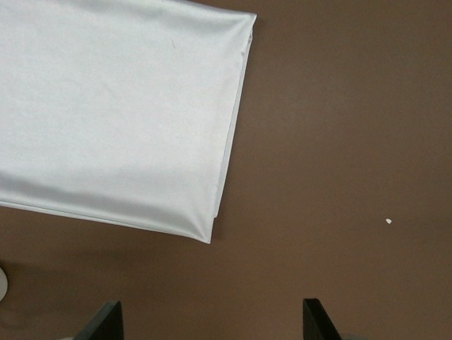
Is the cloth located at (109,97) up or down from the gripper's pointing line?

Up

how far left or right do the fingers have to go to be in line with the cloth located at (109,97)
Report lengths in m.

Left 0.17 m

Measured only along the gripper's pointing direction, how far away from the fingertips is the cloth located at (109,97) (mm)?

Roughly 320 mm

